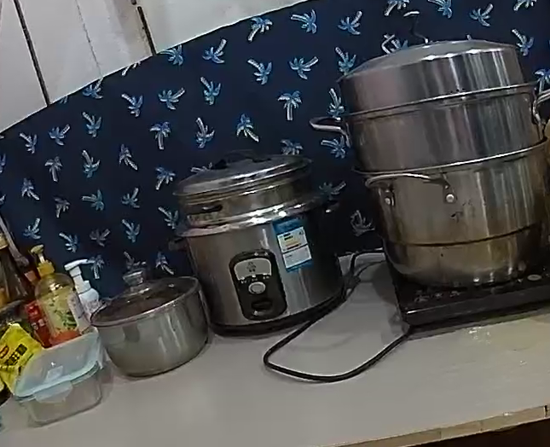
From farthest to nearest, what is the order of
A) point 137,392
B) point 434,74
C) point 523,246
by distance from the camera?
point 137,392 > point 523,246 > point 434,74

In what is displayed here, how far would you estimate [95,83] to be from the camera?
1.050 metres

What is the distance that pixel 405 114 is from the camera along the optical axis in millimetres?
652

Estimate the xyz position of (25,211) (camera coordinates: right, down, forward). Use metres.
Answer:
(-0.580, -0.050, 1.153)

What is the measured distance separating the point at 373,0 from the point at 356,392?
73.8 cm

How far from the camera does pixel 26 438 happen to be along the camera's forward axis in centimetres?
68.2

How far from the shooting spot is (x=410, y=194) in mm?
679

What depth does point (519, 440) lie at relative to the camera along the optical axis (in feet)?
1.934

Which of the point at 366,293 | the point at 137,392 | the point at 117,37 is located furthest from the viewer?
the point at 117,37

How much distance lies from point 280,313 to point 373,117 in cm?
32.9

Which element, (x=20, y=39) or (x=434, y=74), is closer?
(x=434, y=74)

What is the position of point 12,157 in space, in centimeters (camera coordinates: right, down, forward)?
(-59.3, -18.0, 111.5)

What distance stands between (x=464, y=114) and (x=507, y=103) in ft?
0.224

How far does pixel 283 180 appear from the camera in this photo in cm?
81.5

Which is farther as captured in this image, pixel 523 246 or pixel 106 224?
pixel 106 224

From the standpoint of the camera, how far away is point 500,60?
2.051 ft

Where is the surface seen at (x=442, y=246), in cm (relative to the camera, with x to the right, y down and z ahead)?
(22.3, 2.3, 68.2)

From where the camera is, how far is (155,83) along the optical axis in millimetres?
1037

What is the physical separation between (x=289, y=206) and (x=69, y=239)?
620 millimetres

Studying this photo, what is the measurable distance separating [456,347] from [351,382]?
0.475ft

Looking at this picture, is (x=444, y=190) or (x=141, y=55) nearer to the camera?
(x=444, y=190)

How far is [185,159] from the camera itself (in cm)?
107.6

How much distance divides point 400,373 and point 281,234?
0.286 meters
